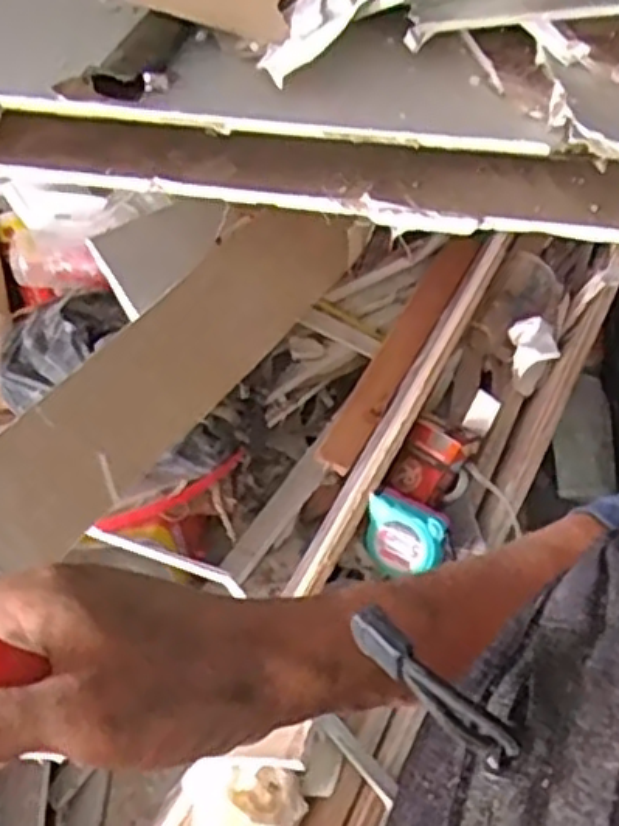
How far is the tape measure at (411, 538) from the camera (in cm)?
73.4
